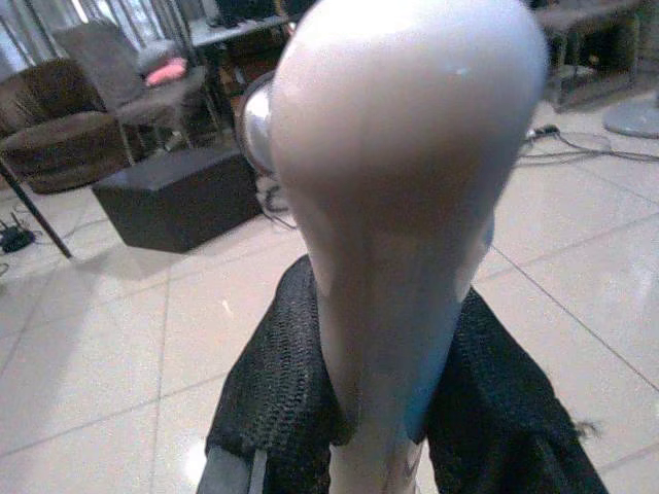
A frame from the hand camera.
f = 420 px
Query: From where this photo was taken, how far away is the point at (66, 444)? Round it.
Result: 39 inches.
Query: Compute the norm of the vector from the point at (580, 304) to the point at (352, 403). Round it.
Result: 44 inches.
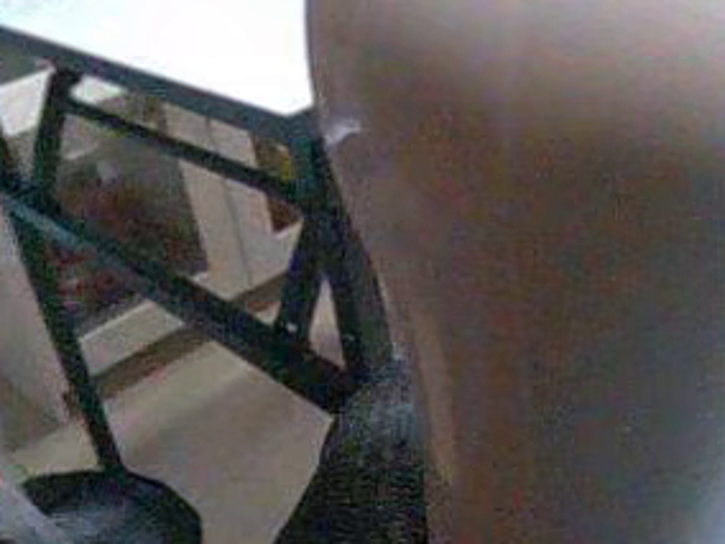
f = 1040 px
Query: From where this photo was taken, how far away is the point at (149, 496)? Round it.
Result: 40 inches.
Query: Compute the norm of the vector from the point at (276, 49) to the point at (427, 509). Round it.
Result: 20 inches.
